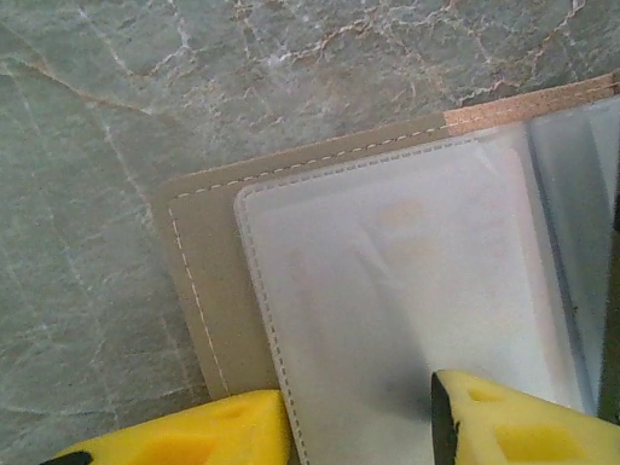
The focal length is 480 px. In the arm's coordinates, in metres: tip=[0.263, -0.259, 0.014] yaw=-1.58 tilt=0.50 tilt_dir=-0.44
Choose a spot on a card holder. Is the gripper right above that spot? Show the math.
Card holder: at (208, 243)
Going straight down, the gripper lands at: (349, 390)
Gap right in the picture ~ -0.027 m
Gap up in the picture ~ 0.031 m
Picture right, in the arm's axes = (cos(yaw), sin(yaw)) = (cos(-1.58), sin(-1.58)) = (-0.009, -1.000)
Picture up, in the arm's axes = (-sin(yaw), cos(yaw)) = (1.000, -0.009)
Move = gap right * picture right + gap up * picture up = -0.027 * (-0.009, -1.000) + 0.031 * (1.000, -0.009) = (0.031, 0.027) m
Goal = tip + move = (0.263, -0.259) + (0.031, 0.027) = (0.294, -0.232) m
Length of the move = sqrt(0.031**2 + 0.027**2) = 0.041 m
Lined up (within 0.02 m)? 0.041 >= 0.02, so no
